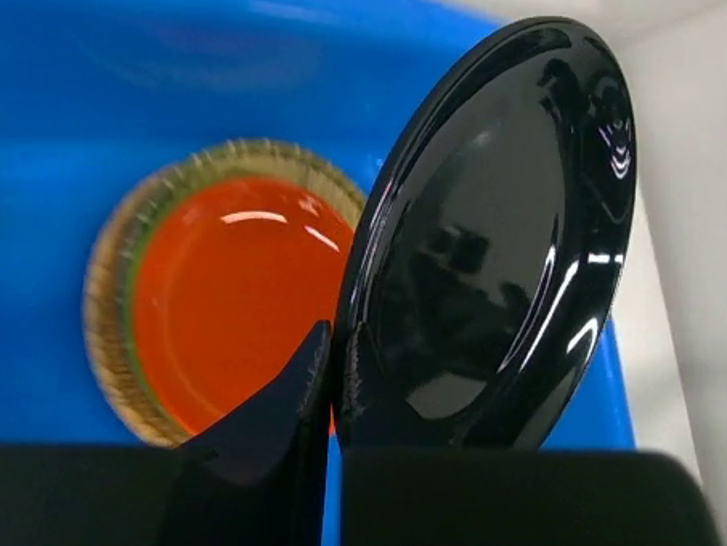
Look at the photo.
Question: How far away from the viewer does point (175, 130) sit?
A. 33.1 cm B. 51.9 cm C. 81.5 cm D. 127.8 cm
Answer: A

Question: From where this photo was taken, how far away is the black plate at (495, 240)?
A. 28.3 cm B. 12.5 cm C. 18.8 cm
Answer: C

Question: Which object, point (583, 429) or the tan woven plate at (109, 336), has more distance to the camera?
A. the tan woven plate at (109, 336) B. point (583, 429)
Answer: B

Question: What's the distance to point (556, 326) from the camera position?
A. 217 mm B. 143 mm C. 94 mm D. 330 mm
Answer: A

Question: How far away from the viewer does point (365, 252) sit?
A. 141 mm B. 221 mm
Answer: A

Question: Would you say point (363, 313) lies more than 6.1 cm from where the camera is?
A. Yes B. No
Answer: A

